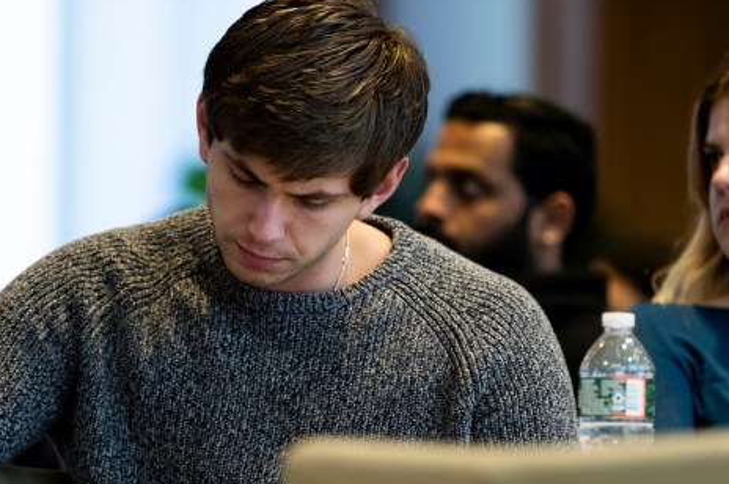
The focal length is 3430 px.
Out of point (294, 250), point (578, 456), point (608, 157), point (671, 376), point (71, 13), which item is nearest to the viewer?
point (578, 456)

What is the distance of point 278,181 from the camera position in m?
4.13

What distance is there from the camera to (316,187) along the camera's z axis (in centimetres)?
414

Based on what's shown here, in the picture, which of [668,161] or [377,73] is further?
[668,161]

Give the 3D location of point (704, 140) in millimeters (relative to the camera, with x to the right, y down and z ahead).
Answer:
(589, -175, 5953)

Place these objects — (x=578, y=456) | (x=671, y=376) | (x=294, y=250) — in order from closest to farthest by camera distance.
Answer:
(x=578, y=456), (x=294, y=250), (x=671, y=376)

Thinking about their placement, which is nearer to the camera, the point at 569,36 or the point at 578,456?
the point at 578,456

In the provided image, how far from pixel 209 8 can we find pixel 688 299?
7347 millimetres

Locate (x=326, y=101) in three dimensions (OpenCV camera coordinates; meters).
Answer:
(-0.05, -0.17, 4.10)

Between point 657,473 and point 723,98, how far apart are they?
3.45 meters

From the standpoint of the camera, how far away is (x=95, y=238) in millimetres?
4690

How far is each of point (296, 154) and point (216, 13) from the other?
913 cm

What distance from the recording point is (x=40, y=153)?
1258 cm

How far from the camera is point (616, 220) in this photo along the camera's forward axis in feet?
46.9

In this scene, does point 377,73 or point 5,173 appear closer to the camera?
point 377,73

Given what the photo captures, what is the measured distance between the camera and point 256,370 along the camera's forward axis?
4.47 metres

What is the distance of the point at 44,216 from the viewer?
12.5 m

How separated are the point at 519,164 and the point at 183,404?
3.41 metres

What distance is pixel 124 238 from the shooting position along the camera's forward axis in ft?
15.4

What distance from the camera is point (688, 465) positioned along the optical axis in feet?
7.83

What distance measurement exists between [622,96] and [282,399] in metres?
10.7

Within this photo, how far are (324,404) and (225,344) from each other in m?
0.17

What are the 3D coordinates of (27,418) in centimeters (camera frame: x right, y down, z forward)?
(-44, 23, 443)
